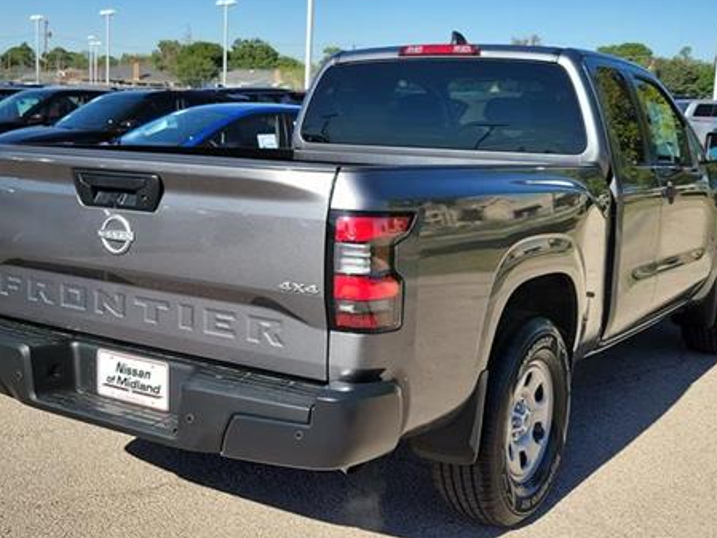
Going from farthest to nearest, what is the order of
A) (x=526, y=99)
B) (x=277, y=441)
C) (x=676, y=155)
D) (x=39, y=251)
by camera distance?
(x=676, y=155) → (x=526, y=99) → (x=39, y=251) → (x=277, y=441)

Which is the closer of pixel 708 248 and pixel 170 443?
pixel 170 443

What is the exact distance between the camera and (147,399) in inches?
124

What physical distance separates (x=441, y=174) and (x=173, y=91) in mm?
10259

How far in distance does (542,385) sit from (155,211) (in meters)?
1.76

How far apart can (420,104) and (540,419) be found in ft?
5.69

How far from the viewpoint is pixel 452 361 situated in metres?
3.08

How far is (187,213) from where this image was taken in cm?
297

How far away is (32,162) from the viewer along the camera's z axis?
337 centimetres

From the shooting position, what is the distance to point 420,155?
4539 mm

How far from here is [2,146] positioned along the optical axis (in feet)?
11.6

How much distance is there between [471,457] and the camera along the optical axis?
3.28m

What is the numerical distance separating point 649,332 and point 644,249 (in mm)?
2598

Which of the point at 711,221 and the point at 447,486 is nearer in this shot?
the point at 447,486

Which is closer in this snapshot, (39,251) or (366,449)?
(366,449)

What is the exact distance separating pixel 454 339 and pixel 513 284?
44cm

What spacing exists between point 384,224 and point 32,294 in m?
1.52

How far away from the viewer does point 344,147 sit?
4864 millimetres

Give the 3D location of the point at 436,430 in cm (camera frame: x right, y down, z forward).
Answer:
(27, 57, 324)

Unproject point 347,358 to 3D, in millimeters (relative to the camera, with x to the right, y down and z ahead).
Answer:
(-34, 269, 2766)

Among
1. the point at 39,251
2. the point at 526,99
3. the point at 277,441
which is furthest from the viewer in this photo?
the point at 526,99

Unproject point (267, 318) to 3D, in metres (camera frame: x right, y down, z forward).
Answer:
(-0.29, 0.16, 2.88)

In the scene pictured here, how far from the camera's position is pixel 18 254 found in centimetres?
345
